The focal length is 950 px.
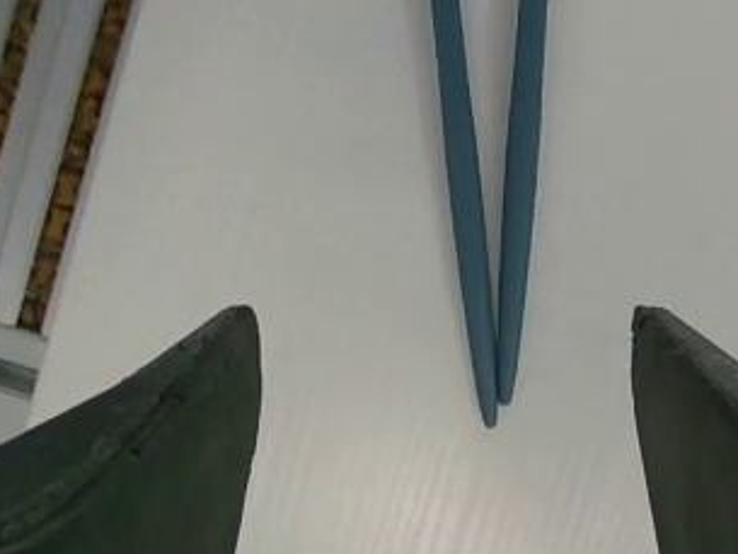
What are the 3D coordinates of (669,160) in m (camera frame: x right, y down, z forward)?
(0.081, -0.031, 0.248)

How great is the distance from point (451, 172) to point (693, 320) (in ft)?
0.256

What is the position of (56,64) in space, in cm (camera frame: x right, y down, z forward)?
(-9.4, -6.5, 28.9)

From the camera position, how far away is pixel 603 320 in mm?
256

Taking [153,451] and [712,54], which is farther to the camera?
[712,54]

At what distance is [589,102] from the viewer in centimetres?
24.8

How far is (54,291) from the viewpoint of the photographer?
0.933 feet

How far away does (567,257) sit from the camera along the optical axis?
0.835ft

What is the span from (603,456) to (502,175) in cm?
8.3

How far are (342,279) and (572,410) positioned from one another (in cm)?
7.3

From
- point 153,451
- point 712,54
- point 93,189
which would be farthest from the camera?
point 93,189

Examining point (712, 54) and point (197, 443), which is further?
point (712, 54)

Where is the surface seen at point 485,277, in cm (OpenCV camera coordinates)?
(3.2, 0.0, 25.3)

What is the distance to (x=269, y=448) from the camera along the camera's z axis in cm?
27.1

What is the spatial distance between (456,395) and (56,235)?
5.03 inches

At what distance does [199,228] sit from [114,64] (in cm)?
5.8

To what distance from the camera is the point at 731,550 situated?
0.316ft

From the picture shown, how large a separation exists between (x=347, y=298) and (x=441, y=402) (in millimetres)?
39

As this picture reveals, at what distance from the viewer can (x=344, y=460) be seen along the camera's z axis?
10.59 inches

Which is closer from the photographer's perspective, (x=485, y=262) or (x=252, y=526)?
(x=485, y=262)

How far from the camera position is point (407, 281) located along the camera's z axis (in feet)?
0.854

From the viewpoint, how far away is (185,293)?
26.8 centimetres

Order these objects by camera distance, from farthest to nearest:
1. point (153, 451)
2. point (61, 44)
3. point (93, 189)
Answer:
point (61, 44), point (93, 189), point (153, 451)
